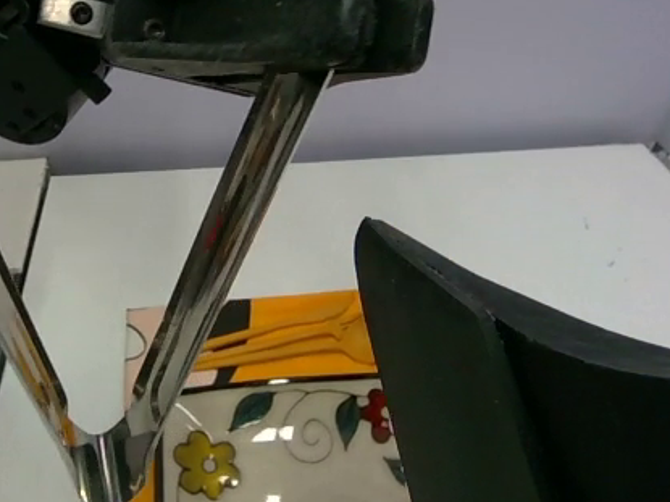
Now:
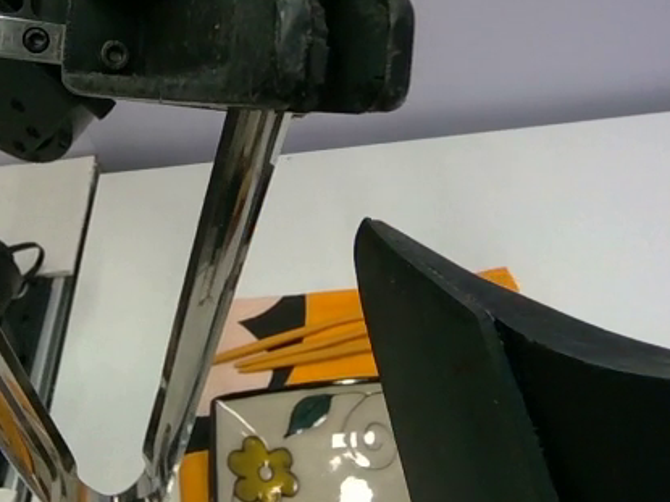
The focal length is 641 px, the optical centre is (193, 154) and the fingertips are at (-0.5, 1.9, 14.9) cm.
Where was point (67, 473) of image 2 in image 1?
[62, 411]
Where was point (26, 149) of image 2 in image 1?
[20, 129]
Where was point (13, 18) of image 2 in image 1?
out of view
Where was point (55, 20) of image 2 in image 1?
out of view
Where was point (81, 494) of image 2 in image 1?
[69, 432]
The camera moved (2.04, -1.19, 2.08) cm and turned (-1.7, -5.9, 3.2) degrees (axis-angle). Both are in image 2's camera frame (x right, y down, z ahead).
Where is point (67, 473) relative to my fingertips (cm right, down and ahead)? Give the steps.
Match in image 1: (62, 411)
Lens distortion: small
Without the rotation = (62, 411) rotated by (1.7, 5.9, -3.2) degrees = (144, 391)
Parallax in y = 391 - 473 = -82 px
Pixels from centre = 391 - 154 = 237 px
Depth = (focal length × move down - pixels from centre × move ahead) / parallax = (641 × (-1.19) - 237 × 2.08) / (-82) = (-762.79 - 492.96) / (-82) = -1255.75 / (-82) = 15.3 cm
Right of the camera ≈ -3.1 cm
Down from the camera ≈ 7.7 cm
From the fingertips = (right, down, depth) - fingertips = (-3.1, 7.7, 15.3) - (-0.5, 1.9, 14.9) = (-2.6, 5.8, 0.4) cm
Between the fingers? no
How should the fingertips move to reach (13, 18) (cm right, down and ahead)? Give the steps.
Match in image 1: out of view, so can't triangulate
Estimated depth ≈ 14.8 cm
Right of the camera = (x - centre x) × depth / focal length = (13 - 193) × 14.8 / 641 = -4.2 cm
Down from the camera = (y - centre y) × depth / focal length = (18 - 154) × 14.8 / 641 = -3.1 cm
From the fingertips = (right, down, depth) - fingertips = (-4.2, -3.1, 14.8) - (-0.5, 1.9, 14.9) = (-3.7, -5.0, -0.1) cm
Between the fingers? no
